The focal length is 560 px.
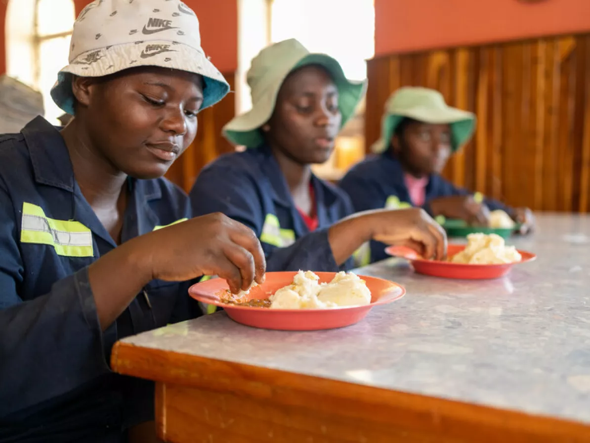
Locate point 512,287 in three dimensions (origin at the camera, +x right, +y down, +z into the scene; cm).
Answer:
(48, 14, 124)

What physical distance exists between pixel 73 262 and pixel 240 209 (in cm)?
58

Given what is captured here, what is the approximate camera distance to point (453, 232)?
7.60ft

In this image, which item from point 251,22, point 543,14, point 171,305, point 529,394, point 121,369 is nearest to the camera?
point 529,394

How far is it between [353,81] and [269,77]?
1.17 ft

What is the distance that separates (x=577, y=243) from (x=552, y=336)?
1351mm

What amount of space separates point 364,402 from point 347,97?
1.64 meters

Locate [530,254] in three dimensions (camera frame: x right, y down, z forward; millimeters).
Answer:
(623, 88, 1479)

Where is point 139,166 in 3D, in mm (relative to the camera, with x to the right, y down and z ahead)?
(-303, -106, 1090)

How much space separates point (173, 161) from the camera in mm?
1132

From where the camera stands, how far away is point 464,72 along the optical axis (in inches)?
191

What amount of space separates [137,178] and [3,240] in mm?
299

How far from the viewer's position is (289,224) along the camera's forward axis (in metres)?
1.74

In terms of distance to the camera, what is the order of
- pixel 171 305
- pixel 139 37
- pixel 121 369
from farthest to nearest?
pixel 171 305 → pixel 139 37 → pixel 121 369

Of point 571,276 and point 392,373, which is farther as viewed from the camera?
point 571,276

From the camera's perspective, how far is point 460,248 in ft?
5.24

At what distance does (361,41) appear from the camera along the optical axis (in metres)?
5.18

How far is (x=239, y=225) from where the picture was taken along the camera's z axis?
2.87 ft

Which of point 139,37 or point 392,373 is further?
point 139,37

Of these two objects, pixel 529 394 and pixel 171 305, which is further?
pixel 171 305

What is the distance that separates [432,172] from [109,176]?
1989 mm

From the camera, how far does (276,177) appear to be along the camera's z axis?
1765 millimetres

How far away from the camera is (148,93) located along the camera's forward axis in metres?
1.04
